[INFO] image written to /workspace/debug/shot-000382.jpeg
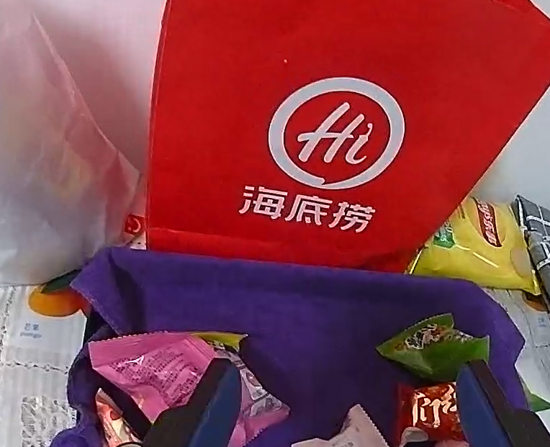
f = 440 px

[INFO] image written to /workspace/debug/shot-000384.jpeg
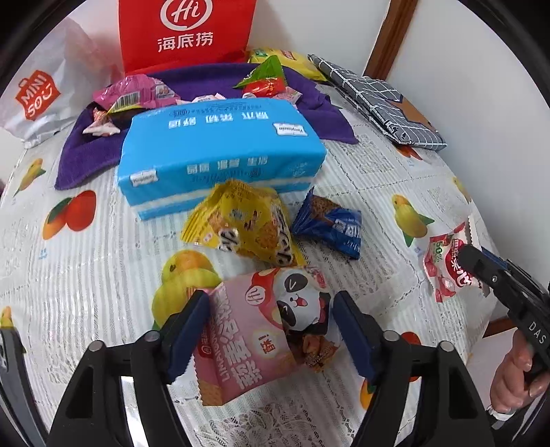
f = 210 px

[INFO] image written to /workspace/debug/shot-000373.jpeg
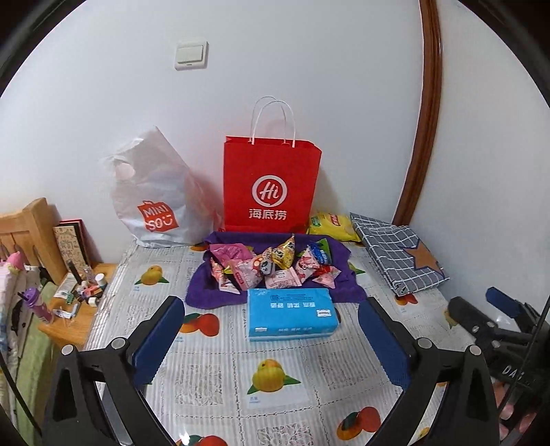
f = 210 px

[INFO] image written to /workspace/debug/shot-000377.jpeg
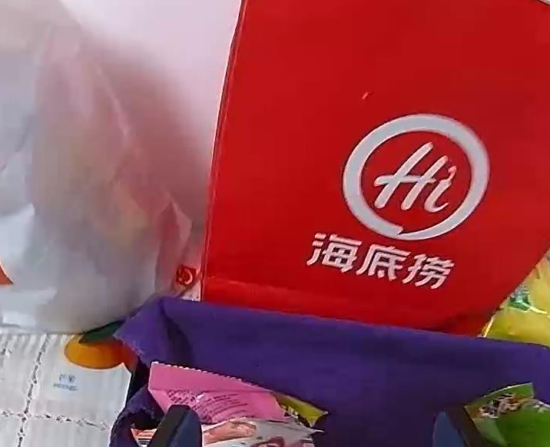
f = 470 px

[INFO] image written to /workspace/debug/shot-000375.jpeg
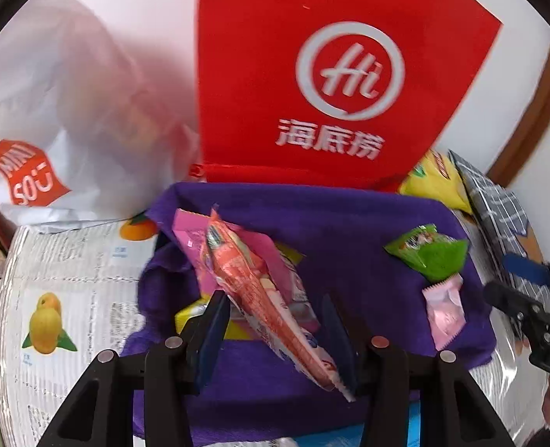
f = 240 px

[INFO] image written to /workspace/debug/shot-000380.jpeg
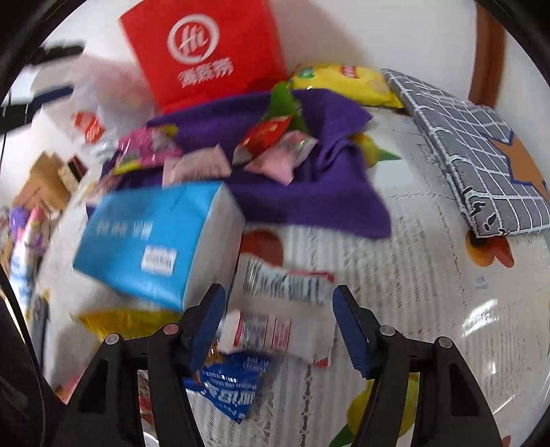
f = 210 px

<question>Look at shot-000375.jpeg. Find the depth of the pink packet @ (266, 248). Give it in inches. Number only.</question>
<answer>6</answer>
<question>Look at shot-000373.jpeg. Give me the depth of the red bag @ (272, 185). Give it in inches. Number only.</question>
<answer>20</answer>
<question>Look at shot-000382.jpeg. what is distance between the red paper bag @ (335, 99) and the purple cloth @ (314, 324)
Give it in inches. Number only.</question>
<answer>7</answer>
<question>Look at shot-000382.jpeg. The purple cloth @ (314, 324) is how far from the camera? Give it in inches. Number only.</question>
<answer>14</answer>
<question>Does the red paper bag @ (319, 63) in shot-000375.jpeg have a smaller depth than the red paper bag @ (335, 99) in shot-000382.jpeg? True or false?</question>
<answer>true</answer>
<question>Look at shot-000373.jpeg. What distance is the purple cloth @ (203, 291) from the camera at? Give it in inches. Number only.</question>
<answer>15</answer>
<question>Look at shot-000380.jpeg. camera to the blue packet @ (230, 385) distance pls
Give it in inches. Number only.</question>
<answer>4</answer>
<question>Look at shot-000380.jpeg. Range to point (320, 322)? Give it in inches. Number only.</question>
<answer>5</answer>
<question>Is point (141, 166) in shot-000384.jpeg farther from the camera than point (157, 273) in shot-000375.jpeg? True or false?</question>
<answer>false</answer>
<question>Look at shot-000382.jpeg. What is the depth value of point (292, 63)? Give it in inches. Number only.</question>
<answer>9</answer>
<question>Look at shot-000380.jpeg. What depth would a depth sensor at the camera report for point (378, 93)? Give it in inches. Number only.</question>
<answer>10</answer>
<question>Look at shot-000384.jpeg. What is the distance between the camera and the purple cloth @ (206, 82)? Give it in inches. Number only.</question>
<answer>11</answer>
